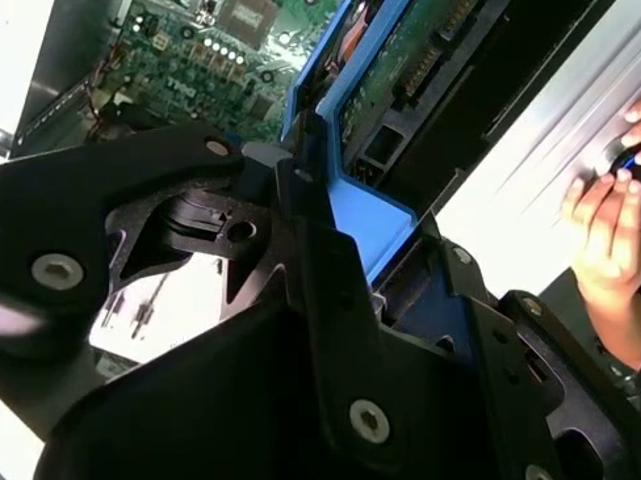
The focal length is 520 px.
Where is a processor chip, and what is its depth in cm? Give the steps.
Pixel: (247, 16)
Endpoints: (224, 2), (270, 28)
Apparent size = √((270 − 224)² + (28 − 2)²) = 53 px
Physical size ≈ 4.1 cm
Distance from the camera = focal length × physical size / apparent size = 520 × 4.1 / 53 = 40.2 cm
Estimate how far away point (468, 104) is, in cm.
12.5
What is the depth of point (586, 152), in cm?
50.7
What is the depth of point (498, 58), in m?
0.119
